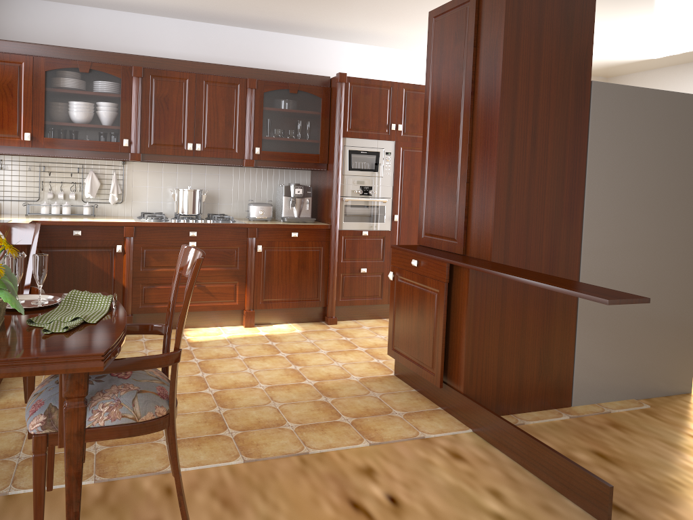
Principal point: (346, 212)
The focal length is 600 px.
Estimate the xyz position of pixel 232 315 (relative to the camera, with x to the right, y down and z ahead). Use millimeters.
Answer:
(-890, 809, 4668)

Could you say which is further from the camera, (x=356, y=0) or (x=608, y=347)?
(x=356, y=0)

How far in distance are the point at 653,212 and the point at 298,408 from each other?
2238 millimetres

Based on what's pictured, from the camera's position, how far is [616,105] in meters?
3.22

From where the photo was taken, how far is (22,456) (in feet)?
7.91

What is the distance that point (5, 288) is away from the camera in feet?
4.91

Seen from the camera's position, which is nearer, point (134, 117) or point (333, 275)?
point (134, 117)

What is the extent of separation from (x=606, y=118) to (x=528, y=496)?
196 cm

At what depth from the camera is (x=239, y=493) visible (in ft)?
7.27

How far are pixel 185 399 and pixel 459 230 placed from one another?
1.69m

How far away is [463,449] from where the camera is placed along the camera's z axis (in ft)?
8.75

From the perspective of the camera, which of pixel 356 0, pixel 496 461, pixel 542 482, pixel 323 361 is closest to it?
pixel 542 482

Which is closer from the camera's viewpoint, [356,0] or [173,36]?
[356,0]

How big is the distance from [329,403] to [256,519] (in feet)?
3.61

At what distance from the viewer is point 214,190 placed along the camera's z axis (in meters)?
5.11

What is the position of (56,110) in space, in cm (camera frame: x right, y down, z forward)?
(-204, -71, 421)

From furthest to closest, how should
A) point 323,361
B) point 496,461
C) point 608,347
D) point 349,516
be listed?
point 323,361 > point 608,347 > point 496,461 > point 349,516

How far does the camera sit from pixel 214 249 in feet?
15.0

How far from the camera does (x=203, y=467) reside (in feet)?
7.87

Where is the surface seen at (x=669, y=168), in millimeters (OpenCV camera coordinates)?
(1835, -245, 3397)

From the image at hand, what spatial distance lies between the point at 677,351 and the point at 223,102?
11.6ft

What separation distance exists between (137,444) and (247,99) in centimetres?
284

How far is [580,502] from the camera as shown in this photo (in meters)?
2.21
